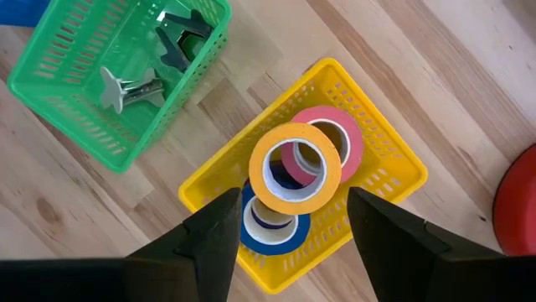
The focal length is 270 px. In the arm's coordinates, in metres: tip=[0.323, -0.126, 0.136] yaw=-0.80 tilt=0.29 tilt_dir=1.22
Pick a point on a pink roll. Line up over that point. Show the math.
Pink roll: pixel (302, 169)
Spot straight below the gripper: (303, 164)
Error right in the picture ~ -0.001 m
Error up in the picture ~ -0.003 m
Picture right, in the arm's axes = (cos(yaw), sin(yaw)) = (cos(-0.80), sin(-0.80)) = (0.697, -0.717)
Picture up, in the arm's axes = (-sin(yaw), cos(yaw)) = (0.717, 0.697)
Move = error right * picture right + error up * picture up = -0.001 * (0.697, -0.717) + (-0.003) * (0.717, 0.697) = (-0.003, -0.001) m
Target = tip + move = (0.323, -0.126) + (-0.003, -0.001) = (0.320, -0.127) m
Distance to move = sqrt((-0.003)**2 + (-0.001)**2) = 0.003 m
Already lined up (within 0.02 m)? 0.003 < 0.02, so yes
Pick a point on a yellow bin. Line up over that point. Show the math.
Yellow bin: pixel (391, 174)
Spot straight below the gripper: (303, 164)
Error right in the picture ~ 0.070 m
Error up in the picture ~ -0.011 m
Picture right, in the arm's axes = (cos(yaw), sin(yaw)) = (cos(-0.80), sin(-0.80)) = (0.697, -0.717)
Picture up, in the arm's axes = (-sin(yaw), cos(yaw)) = (0.717, 0.697)
Move = error right * picture right + error up * picture up = 0.070 * (0.697, -0.717) + (-0.011) * (0.717, 0.697) = (0.041, -0.058) m
Target = tip + move = (0.323, -0.126) + (0.041, -0.058) = (0.364, -0.184) m
Distance to move = sqrt(0.041**2 + (-0.058)**2) = 0.071 m
Already lined up (within 0.02 m)? 0.071 >= 0.02, so no
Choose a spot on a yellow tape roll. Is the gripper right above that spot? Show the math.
Yellow tape roll: pixel (302, 200)
Spot straight below the gripper: (303, 164)
Error right in the picture ~ 0.000 m
Error up in the picture ~ -0.021 m
Picture right, in the arm's axes = (cos(yaw), sin(yaw)) = (cos(-0.80), sin(-0.80)) = (0.697, -0.717)
Picture up, in the arm's axes = (-sin(yaw), cos(yaw)) = (0.717, 0.697)
Move = error right * picture right + error up * picture up = 0.000 * (0.697, -0.717) + (-0.021) * (0.717, 0.697) = (-0.015, -0.015) m
Target = tip + move = (0.323, -0.126) + (-0.015, -0.015) = (0.308, -0.141) m
Distance to move = sqrt((-0.015)**2 + (-0.015)**2) = 0.021 m
Lined up (within 0.02 m)? 0.021 >= 0.02, so no
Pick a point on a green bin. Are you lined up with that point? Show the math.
Green bin: pixel (94, 33)
Spot straight below the gripper: (303, 164)
Error right in the picture ~ -0.182 m
Error up in the picture ~ 0.107 m
Picture right, in the arm's axes = (cos(yaw), sin(yaw)) = (cos(-0.80), sin(-0.80)) = (0.697, -0.717)
Picture up, in the arm's axes = (-sin(yaw), cos(yaw)) = (0.717, 0.697)
Move = error right * picture right + error up * picture up = -0.182 * (0.697, -0.717) + 0.107 * (0.717, 0.697) = (-0.050, 0.205) m
Target = tip + move = (0.323, -0.126) + (-0.050, 0.205) = (0.273, 0.079) m
Distance to move = sqrt((-0.050)**2 + 0.205**2) = 0.211 m
Lined up (within 0.02 m)? 0.211 >= 0.02, so no
